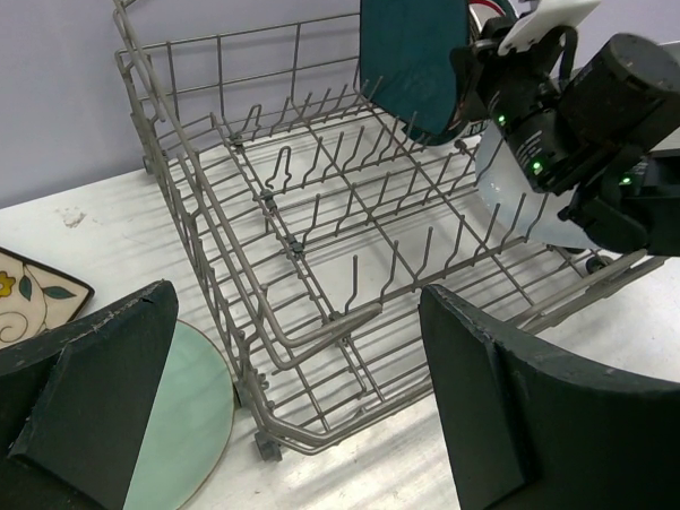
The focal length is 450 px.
From the end effector fingertips to the rack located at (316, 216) it is 372 millimetres.
Only counting the approach direction, the cream floral plate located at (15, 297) is forward of the fingertip plane by 168 millimetres.
Centering the tool tip on the cream floral plate calls for a sideways translation of 313 millimetres to the left.
